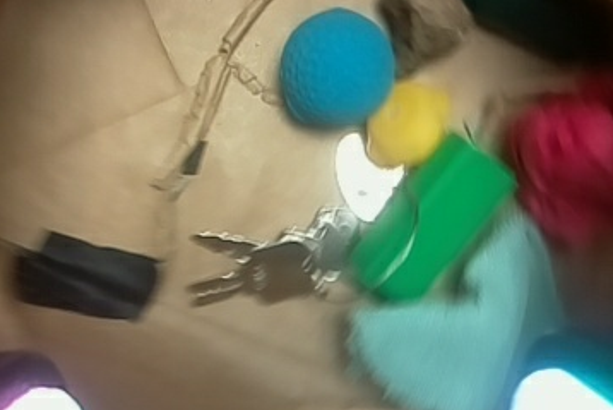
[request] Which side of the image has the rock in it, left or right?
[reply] right
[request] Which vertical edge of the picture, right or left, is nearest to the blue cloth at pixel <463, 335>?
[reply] right
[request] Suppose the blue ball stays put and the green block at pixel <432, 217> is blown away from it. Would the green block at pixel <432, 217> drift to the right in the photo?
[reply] yes
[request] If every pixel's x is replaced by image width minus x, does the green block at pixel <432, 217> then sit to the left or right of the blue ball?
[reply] left
